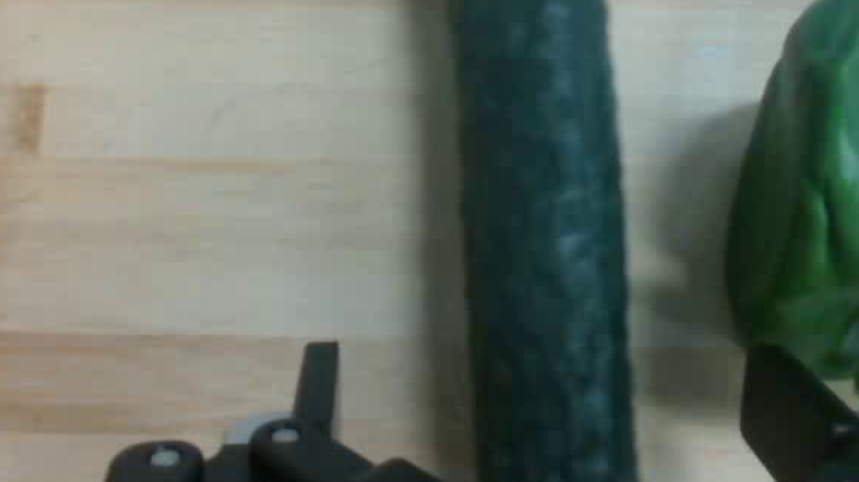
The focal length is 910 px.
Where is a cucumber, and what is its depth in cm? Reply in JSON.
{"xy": [527, 6], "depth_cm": 20.8}
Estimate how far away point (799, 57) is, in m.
0.194
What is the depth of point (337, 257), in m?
0.233
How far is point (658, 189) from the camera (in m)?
0.235
